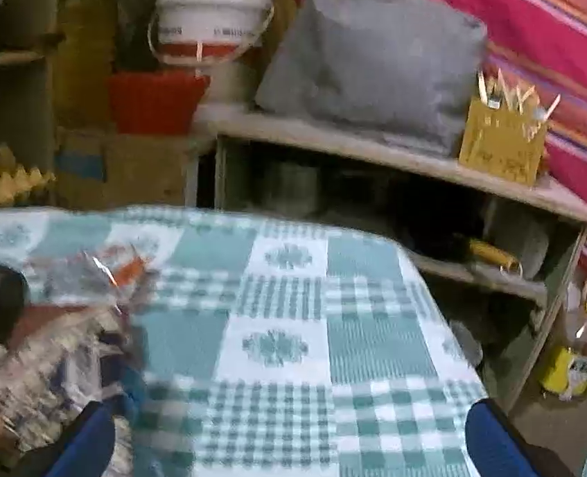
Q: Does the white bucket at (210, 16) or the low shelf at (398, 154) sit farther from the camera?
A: the white bucket
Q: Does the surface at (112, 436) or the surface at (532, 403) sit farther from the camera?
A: the surface at (532, 403)
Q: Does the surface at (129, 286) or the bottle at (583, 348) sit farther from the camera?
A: the bottle at (583, 348)
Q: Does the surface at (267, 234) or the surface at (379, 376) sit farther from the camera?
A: the surface at (267, 234)
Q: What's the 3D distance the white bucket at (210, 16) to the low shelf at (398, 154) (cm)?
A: 55.6 centimetres
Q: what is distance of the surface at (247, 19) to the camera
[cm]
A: 93.6 centimetres
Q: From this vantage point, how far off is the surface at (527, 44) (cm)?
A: 87.4 centimetres
